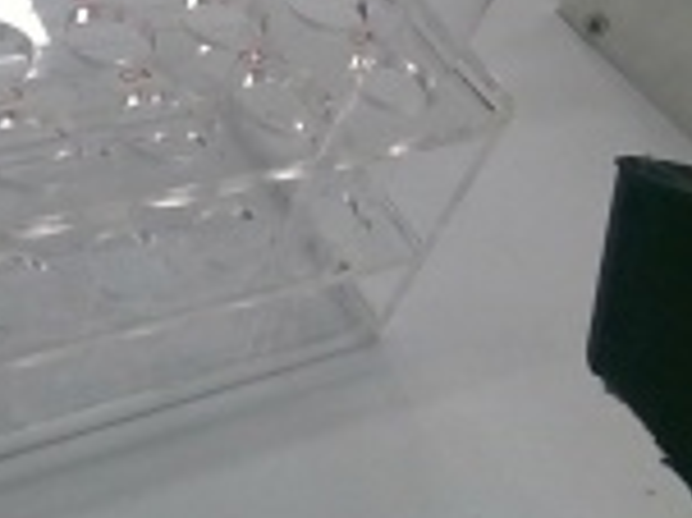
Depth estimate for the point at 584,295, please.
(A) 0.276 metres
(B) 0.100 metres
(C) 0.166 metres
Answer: (A) 0.276 metres
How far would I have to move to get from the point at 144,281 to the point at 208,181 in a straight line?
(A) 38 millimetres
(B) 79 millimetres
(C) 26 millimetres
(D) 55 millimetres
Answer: (A) 38 millimetres
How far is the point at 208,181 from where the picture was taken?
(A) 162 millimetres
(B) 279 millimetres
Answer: (A) 162 millimetres
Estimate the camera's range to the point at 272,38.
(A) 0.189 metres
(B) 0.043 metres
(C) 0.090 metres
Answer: (A) 0.189 metres
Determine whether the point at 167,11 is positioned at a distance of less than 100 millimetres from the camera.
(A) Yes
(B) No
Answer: (B) No
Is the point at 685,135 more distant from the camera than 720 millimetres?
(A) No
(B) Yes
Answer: (A) No
